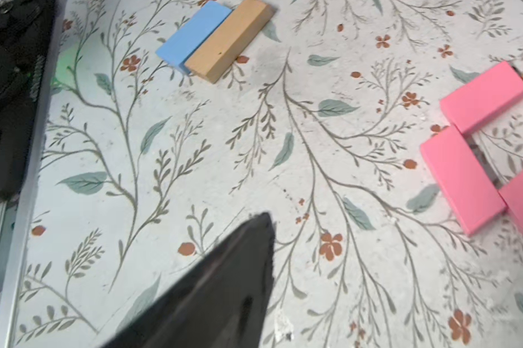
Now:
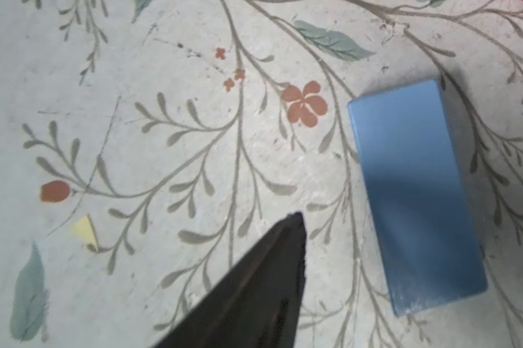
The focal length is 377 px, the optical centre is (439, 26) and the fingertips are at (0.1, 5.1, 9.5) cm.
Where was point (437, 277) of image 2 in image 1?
out of view
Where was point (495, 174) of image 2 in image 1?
[417, 331]
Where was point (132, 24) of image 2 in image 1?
[267, 171]
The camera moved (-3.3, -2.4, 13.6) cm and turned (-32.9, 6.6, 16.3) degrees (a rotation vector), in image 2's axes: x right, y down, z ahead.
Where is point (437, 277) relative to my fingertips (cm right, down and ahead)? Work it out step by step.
Same point in image 1: out of view, so can't triangulate
Estimated depth ≈ 11.0 cm
Right of the camera ≈ 0.0 cm
Down from the camera ≈ 6.8 cm
Offset = (right, down, depth) - fingertips = (0.0, 6.8, 11.0) - (0.1, 5.1, 9.5) = (-0.1, 1.7, 1.5) cm
Would the fingertips close on that exact spot? no
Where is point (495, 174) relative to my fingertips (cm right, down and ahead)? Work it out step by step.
Same point in image 1: (417, 331)
Lens distortion: small, but non-square pixels can throw off triangulation
Estimated depth ≈ 12.6 cm
Right of the camera ≈ 1.9 cm
Down from the camera ≈ 4.6 cm
Offset = (right, down, depth) - fingertips = (1.9, 4.6, 12.6) - (0.1, 5.1, 9.5) = (1.8, -0.5, 3.1) cm
Would the fingertips close on that exact spot? no
